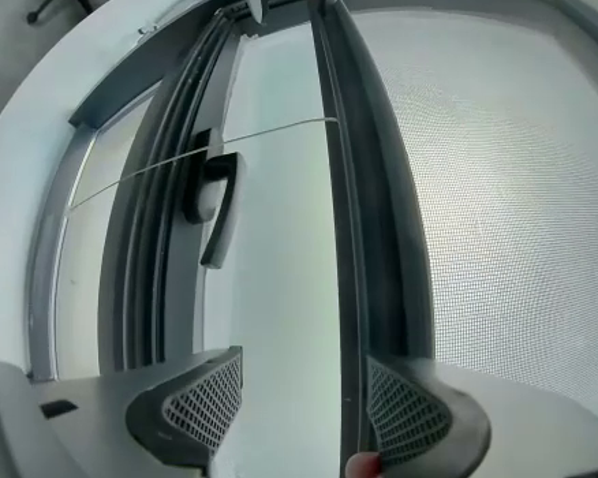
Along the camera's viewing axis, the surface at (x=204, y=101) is 9.4 inches out.
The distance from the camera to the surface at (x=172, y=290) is 6.8 inches.
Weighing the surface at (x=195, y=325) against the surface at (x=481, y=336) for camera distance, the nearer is the surface at (x=481, y=336).
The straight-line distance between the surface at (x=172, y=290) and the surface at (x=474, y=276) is 10.6 inches.
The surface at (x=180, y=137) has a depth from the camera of 8.1 inches.
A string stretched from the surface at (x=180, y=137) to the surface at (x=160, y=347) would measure 8.7 inches.
